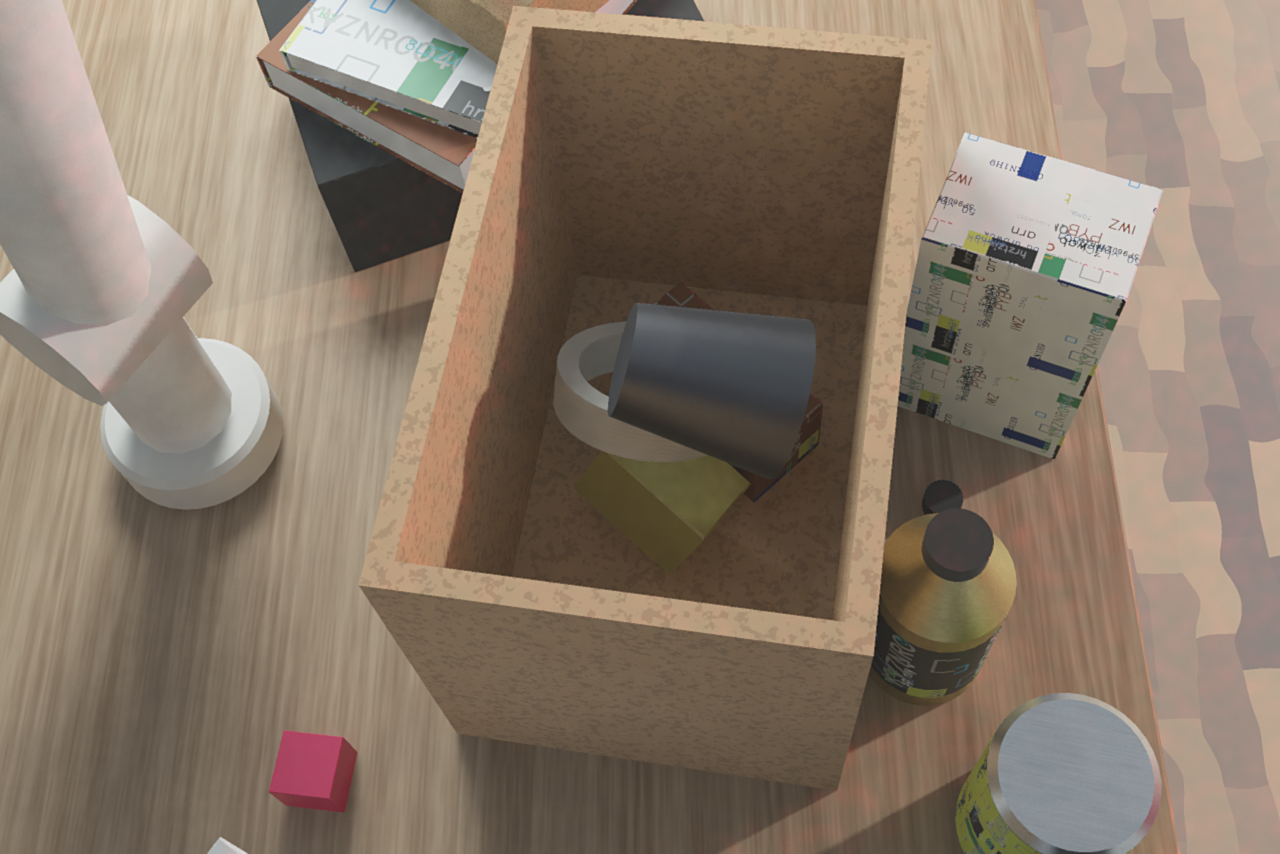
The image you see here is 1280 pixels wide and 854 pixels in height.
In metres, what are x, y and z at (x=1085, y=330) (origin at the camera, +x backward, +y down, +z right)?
(-0.688, -0.046, 0.214)

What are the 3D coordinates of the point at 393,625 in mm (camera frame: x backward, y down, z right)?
(-600, 83, -103)

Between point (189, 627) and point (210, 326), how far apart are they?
19.5 centimetres

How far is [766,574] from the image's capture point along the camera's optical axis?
0.782 m

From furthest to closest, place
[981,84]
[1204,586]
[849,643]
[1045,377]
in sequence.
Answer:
[1204,586]
[981,84]
[1045,377]
[849,643]

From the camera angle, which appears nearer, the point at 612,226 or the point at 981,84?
the point at 612,226

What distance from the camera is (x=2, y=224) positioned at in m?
0.575

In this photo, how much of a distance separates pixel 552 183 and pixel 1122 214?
11.54 inches

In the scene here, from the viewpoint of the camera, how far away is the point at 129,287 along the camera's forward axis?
0.660 metres

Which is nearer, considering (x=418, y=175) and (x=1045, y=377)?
(x=1045, y=377)

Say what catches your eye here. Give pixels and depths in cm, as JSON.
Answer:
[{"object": "can", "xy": [1060, 782], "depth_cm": 61.7}, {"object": "cap", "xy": [941, 497], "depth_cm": 78.6}]

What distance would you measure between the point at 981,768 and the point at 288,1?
0.601 meters

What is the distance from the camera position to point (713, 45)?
67.6 centimetres

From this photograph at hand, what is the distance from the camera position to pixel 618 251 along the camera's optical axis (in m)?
0.847

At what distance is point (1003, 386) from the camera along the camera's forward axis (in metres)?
0.761

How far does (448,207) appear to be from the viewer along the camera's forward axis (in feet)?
2.853

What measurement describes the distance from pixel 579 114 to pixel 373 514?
0.255 metres

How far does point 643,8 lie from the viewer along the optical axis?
85.7cm
